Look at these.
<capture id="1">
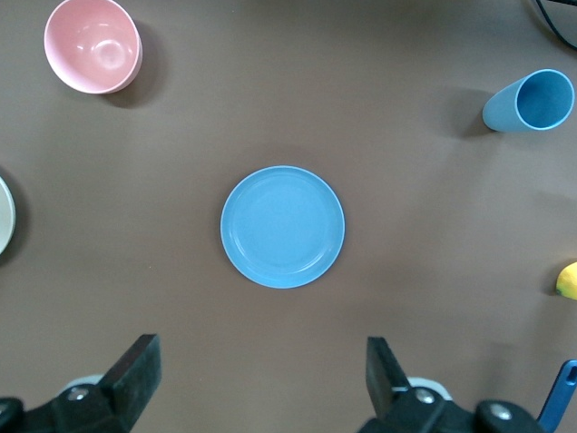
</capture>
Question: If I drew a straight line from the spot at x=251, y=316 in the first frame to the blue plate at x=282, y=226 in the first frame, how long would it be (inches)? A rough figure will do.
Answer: Around 7 inches.

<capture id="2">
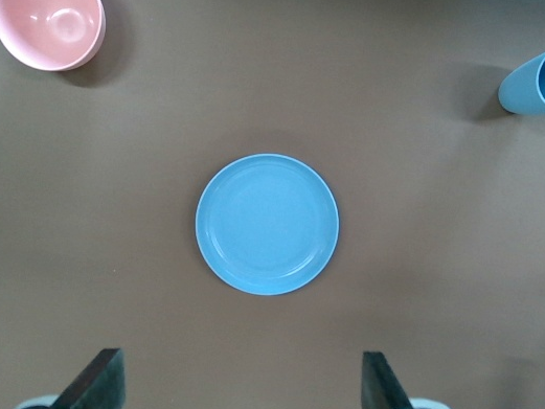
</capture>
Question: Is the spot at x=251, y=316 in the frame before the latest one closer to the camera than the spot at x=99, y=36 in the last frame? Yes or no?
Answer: No.

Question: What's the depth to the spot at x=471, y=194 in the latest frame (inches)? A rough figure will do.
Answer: Around 23 inches.

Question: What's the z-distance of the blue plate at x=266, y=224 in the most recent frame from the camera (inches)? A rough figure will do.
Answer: Around 23 inches.

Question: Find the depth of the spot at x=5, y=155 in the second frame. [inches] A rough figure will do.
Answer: Around 23 inches.

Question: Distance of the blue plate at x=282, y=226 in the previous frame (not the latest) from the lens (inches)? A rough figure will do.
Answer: Around 23 inches.

